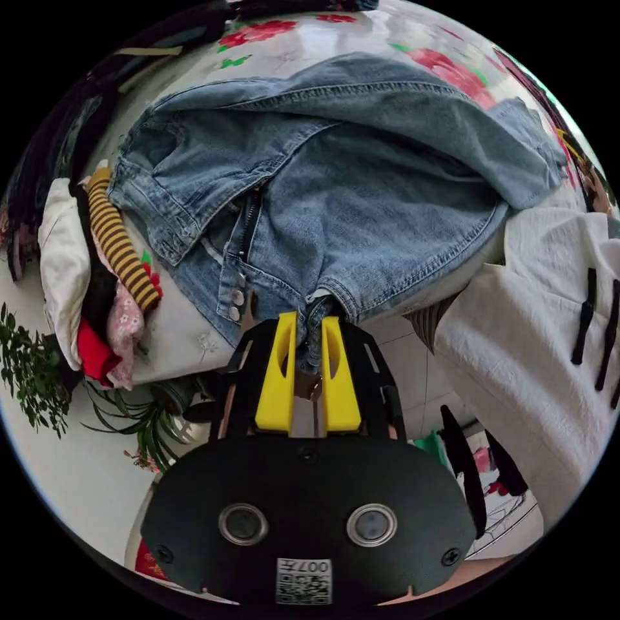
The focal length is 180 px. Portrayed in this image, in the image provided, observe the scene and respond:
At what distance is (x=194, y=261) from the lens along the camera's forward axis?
0.200 m

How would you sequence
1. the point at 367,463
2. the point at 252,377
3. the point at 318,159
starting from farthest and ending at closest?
the point at 318,159, the point at 252,377, the point at 367,463

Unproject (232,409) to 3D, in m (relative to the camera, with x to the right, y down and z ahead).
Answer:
(-0.032, 0.038, 0.064)

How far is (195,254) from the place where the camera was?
0.197 m

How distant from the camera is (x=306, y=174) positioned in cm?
14.4

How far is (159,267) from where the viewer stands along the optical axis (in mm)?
212

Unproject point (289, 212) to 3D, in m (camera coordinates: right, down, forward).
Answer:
(-0.022, -0.097, 0.155)

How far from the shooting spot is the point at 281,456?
0.149 feet

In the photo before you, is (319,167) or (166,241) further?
(166,241)

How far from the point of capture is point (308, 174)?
14.4cm

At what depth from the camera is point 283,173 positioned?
142 millimetres

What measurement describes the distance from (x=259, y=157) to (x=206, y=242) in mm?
114

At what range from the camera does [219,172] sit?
13.9cm

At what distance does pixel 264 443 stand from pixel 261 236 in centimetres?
16.7

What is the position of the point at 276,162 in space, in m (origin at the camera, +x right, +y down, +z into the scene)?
(-0.035, -0.149, 0.138)

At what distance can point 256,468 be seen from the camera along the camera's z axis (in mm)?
42

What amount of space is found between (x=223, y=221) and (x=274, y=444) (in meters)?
0.214

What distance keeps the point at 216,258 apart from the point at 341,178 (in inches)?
6.38

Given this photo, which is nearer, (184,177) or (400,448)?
(400,448)

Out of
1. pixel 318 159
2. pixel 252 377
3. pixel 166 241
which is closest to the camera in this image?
pixel 252 377

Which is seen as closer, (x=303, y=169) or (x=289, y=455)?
(x=289, y=455)

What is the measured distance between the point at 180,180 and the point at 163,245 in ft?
0.308
